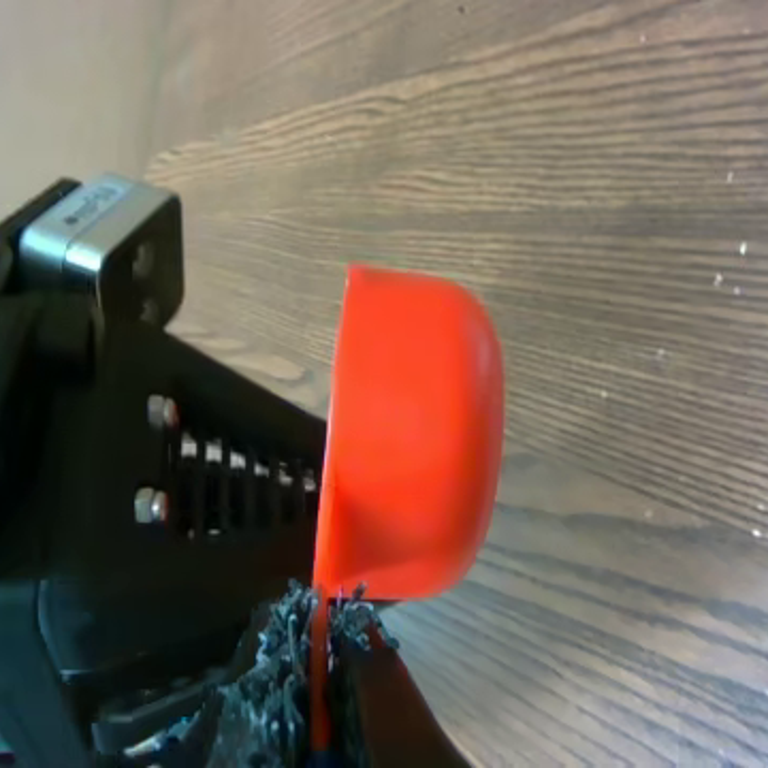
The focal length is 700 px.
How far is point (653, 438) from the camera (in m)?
0.22
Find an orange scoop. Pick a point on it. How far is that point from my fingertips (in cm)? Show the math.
Where the fingertips would meet: pixel (331, 635), depth: about 9.5 cm
Orange scoop: pixel (417, 385), depth: about 10.6 cm
Forward = object depth - fingertip depth = 10.6 - 9.5 = 1.1 cm
Right of the fingertips: about 1.3 cm
Down from the fingertips: about -3.4 cm
Straight-line distance = sqrt(forward^2 + right^2 + down^2) = sqrt(1.1^2 + 1.3^2 + (-3.4)^2) = 3.8 cm
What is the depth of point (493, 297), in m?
0.28
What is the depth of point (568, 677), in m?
0.23
